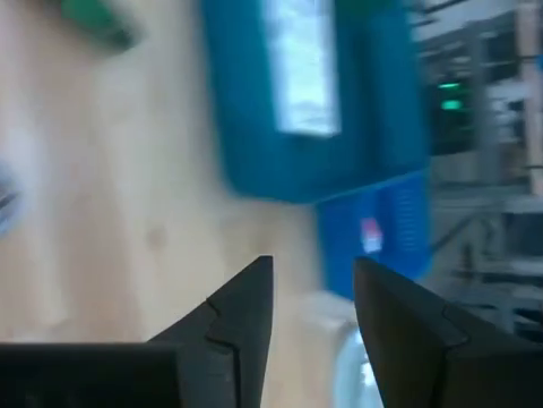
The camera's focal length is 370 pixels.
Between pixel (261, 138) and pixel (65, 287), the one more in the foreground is pixel (65, 287).
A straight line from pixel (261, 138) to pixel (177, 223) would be 7.6 cm long.
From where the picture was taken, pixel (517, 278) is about 306.1 cm away.
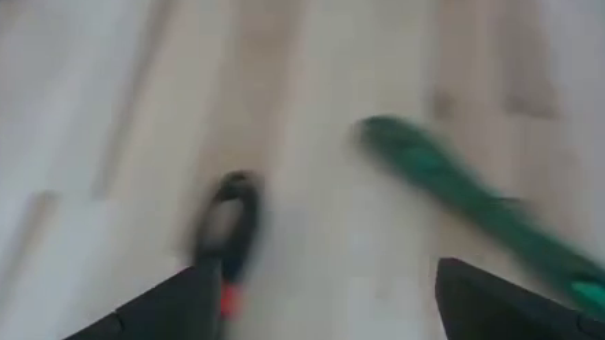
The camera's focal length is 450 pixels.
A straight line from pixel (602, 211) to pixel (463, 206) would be 7.8 cm long.
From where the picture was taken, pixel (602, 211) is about 24.3 cm away.
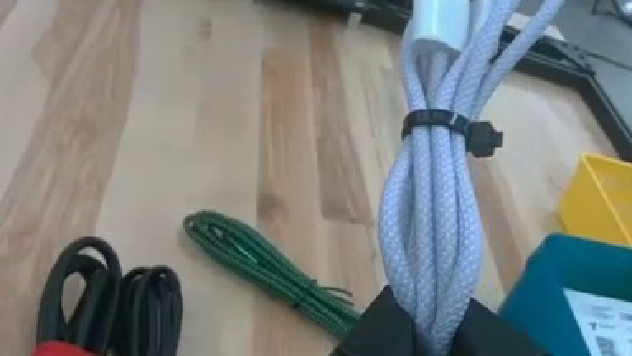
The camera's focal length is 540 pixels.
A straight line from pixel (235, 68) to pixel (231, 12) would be 8.7 cm long.
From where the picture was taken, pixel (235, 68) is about 44.7 cm away.
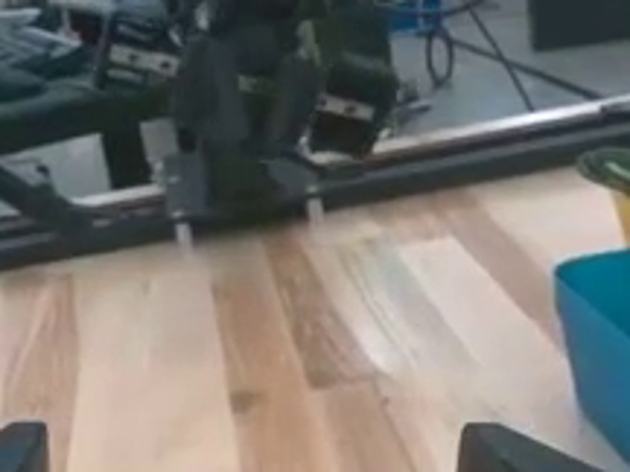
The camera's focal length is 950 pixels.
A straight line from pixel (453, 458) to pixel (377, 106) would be 25.5 cm long.
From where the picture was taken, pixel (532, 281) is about 60.9 cm away.
